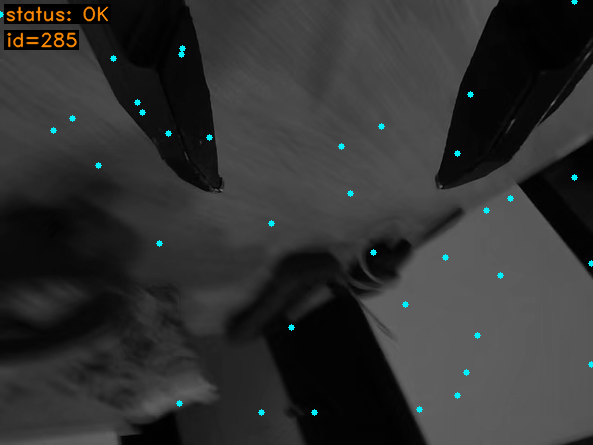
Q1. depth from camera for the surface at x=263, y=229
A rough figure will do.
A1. The surface at x=263, y=229 sits about 36 centimetres away.

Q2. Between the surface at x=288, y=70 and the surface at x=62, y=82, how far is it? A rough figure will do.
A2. Approximately 10 centimetres.

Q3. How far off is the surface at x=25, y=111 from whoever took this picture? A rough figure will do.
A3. Around 16 centimetres.

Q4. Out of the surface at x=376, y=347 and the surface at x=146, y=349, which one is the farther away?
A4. The surface at x=376, y=347 is deeper.

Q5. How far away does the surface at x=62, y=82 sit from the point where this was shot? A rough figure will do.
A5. 15 centimetres from the camera.

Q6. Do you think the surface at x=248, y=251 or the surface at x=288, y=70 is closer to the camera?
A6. The surface at x=288, y=70 is the nearer one.

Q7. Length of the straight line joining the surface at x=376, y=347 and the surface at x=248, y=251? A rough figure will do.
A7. Around 43 centimetres, point to point.

